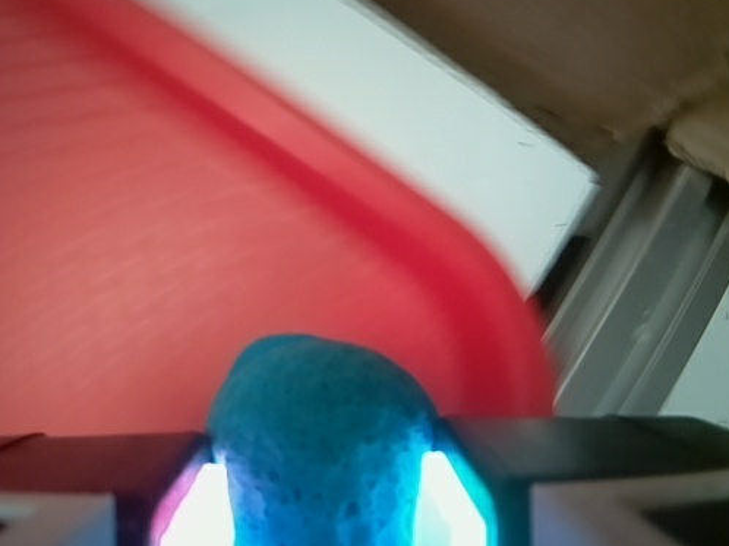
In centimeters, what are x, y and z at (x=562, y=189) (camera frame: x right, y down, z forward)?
(6.1, -2.5, 15.4)

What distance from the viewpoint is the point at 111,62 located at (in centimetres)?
12.1

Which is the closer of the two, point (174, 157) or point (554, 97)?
point (174, 157)

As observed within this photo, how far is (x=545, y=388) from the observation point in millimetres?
130

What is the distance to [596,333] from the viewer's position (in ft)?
0.447

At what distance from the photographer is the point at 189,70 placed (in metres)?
0.111

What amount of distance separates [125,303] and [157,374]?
2.0cm

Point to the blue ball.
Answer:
[321, 495]

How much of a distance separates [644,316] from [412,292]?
0.214ft

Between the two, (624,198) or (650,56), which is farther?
(624,198)

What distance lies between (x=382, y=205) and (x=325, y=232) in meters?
0.020

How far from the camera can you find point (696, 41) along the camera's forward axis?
117 millimetres

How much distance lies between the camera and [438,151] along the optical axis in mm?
146

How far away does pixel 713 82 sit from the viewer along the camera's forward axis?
0.406ft

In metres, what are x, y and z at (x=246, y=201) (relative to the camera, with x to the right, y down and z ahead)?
(-0.031, -0.019, 0.127)

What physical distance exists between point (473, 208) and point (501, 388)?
5.2cm

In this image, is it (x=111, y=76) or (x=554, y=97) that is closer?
(x=111, y=76)

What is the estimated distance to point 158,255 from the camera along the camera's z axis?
12.0 centimetres

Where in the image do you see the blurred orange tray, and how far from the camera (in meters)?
(81, 224), 0.116 meters
